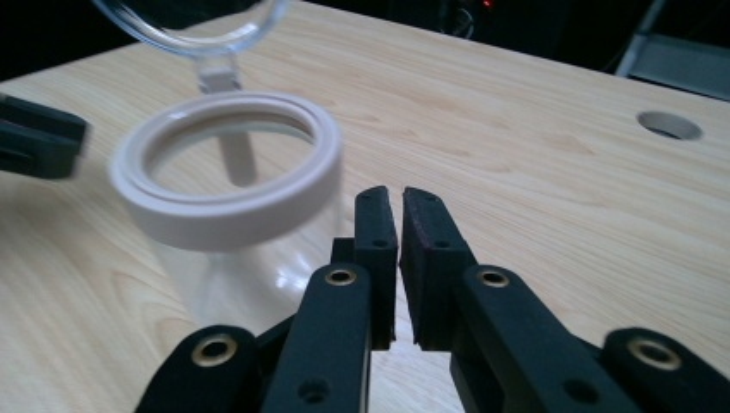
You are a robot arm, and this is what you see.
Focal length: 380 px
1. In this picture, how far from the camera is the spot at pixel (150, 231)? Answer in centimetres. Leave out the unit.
11.7
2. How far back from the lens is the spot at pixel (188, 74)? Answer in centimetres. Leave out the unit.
39.0
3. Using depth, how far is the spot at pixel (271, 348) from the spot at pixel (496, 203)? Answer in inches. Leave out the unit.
8.4
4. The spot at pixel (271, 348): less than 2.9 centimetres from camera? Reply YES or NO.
NO
